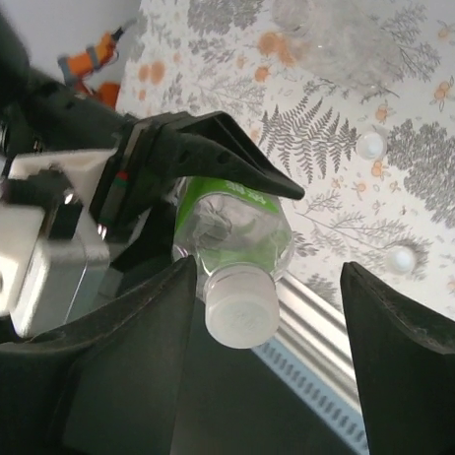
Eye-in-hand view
To center on the whitish bottle cap @ x=401, y=260, the arm must translate right.
The remaining forward travel before the fingers are even with the whitish bottle cap @ x=401, y=260 is 144 mm.
